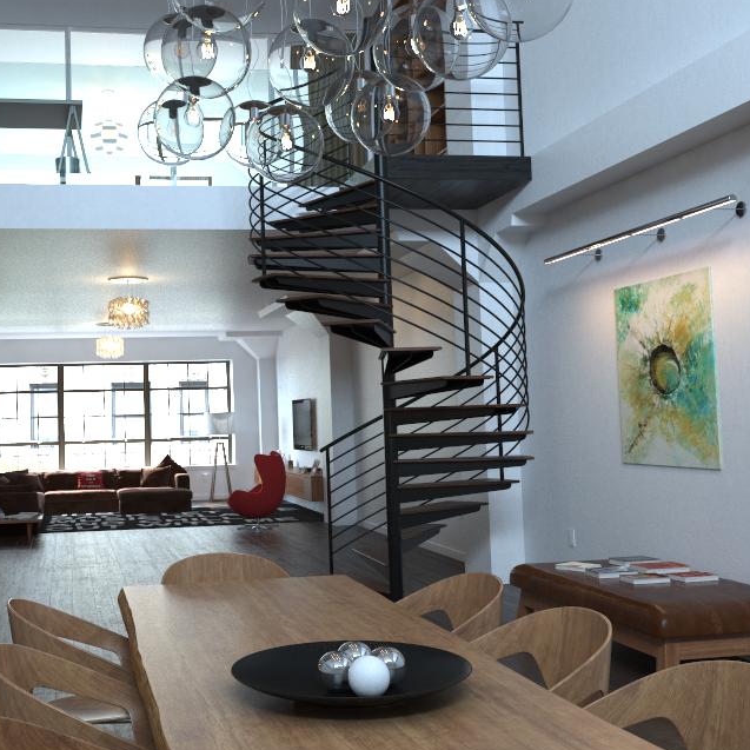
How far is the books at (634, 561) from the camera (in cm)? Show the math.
Edge pixels: (608, 562), (659, 560)
Real size ≈ 31.9 cm
Apparent size = √((659 - 608)² + (562 - 560)²) = 51 px
Focal length ≈ 1040 px
Distance from the camera = focal length · real size / apparent size = 1040 · 31.9 / 51 = 650.5 cm
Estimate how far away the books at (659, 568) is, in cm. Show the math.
Edge pixels: (629, 567), (689, 567)
Real size ≈ 36.1 cm
Apparent size = 689 - 629 = 60 px
Distance from the camera = focal length · real size / apparent size = 1040 · 36.1 / 60 = 625.7 cm
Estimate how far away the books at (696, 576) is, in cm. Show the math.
Edge pixels: (670, 578), (718, 576)
Real size ≈ 27.5 cm
Apparent size = √((718 - 670)² + (578 - 576)²) = 48 px
Distance from the camera = focal length · real size / apparent size = 1040 · 27.5 / 48 = 595.8 cm
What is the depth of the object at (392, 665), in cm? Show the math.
Edge pixels: (380, 645), (401, 681)
Real size ≈ 10.2 cm
Apparent size = √((401 - 380)² + (681 - 645)²) = 42 px
Distance from the camera = focal length · real size / apparent size = 1040 · 10.2 / 42 = 252.6 cm
